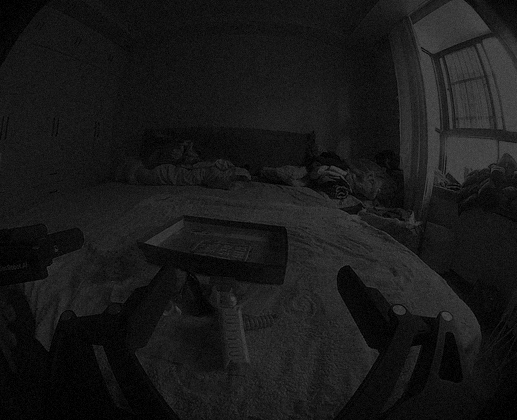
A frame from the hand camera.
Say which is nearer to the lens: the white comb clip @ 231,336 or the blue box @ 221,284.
The white comb clip

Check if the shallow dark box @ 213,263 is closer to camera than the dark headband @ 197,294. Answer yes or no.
No

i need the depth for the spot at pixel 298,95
220.7 centimeters

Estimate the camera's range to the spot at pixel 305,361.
17.8 centimeters

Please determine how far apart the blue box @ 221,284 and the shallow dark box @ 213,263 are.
5.5 centimeters

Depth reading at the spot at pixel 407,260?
40.2 centimeters

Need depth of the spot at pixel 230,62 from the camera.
208.5 centimeters

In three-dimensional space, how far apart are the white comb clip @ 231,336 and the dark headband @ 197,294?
10.8 centimeters

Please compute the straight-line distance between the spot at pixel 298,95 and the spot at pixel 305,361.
267.7 centimeters

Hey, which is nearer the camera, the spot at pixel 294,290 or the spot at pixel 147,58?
The spot at pixel 294,290

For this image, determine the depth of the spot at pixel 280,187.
166.9 centimeters

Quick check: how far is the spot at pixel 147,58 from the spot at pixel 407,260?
361.0 centimeters

